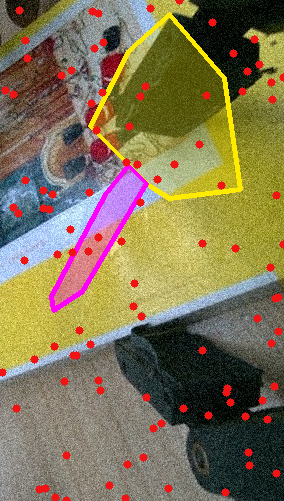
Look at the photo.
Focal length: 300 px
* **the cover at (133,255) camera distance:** 3.7 inches
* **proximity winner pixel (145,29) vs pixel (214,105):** pixel (214,105)
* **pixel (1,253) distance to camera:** 4.9 inches
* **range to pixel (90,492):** 4.1 inches
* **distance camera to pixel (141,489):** 3.8 inches
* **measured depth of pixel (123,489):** 3.9 inches
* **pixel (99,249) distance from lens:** 3.9 inches
